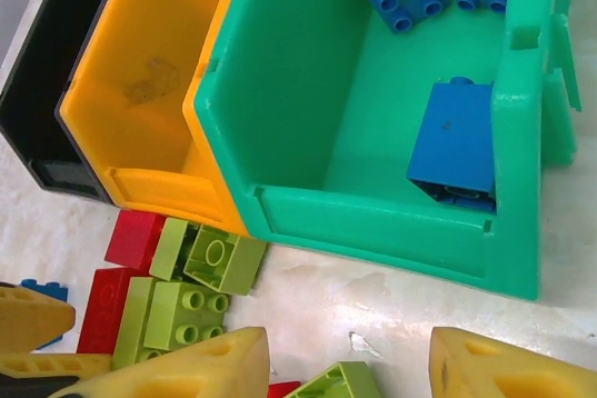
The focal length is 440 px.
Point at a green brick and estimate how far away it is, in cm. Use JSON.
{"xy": [187, 311], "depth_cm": 21.5}
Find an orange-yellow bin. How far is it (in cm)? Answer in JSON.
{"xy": [128, 115], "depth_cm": 25.7}
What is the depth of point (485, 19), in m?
0.20
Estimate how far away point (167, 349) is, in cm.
20.5
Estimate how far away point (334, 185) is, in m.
0.21
